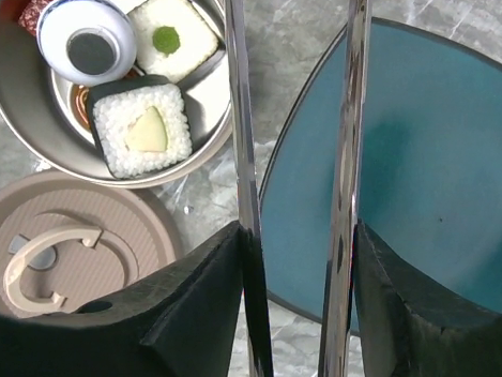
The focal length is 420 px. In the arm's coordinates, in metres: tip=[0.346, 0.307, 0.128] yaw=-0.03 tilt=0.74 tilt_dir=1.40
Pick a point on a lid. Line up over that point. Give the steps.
Lid: at (56, 242)
Going straight down, the gripper lands at: (284, 186)
Offset right in the picture ≈ -0.120 m
Offset up in the picture ≈ -0.025 m
Picture right, in the arm's axes = (cos(yaw), sin(yaw)) = (cos(-0.03), sin(-0.03)) = (1.000, -0.030)
Picture up, in the arm's axes = (-sin(yaw), cos(yaw)) = (0.030, 1.000)
Move = offset right * picture right + offset up * picture up = -0.120 * (1.000, -0.030) + (-0.025) * (0.030, 1.000) = (-0.121, -0.021) m
Target = tip + move = (0.346, 0.307) + (-0.121, -0.021) = (0.225, 0.286) m
Length of the move = sqrt((-0.121)^2 + (-0.021)^2) = 0.123 m
Lined up already (within 0.02 m)? 0.123 >= 0.02, so no
